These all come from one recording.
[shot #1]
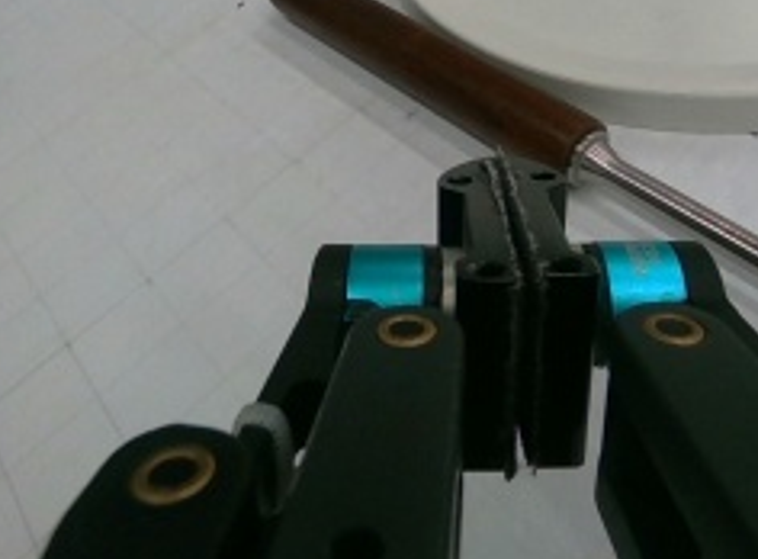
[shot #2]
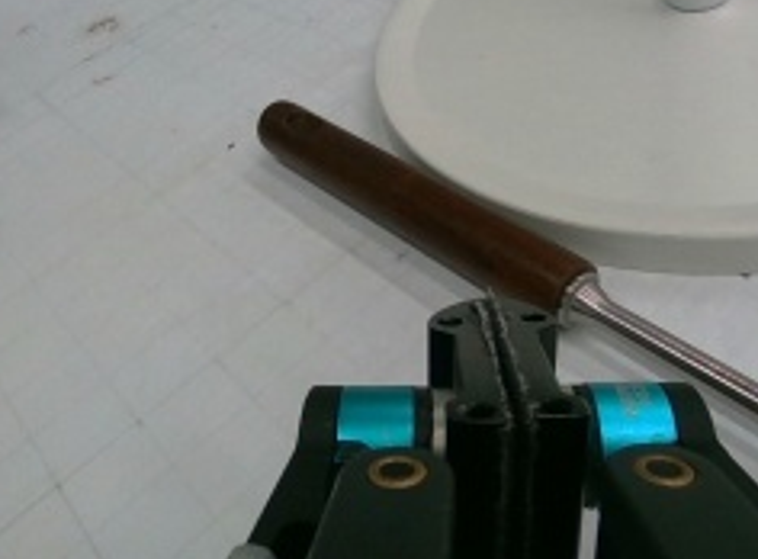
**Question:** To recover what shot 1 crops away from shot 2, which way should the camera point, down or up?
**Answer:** up

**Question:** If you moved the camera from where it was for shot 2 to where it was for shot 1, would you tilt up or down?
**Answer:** down

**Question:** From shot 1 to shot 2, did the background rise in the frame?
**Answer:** no

